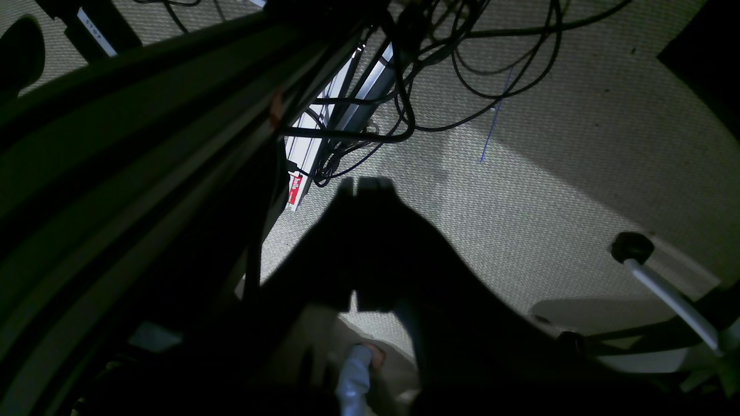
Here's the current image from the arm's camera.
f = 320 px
point (714, 178) range from camera (centimetres) = 57
chair leg position in the image = (665, 290)
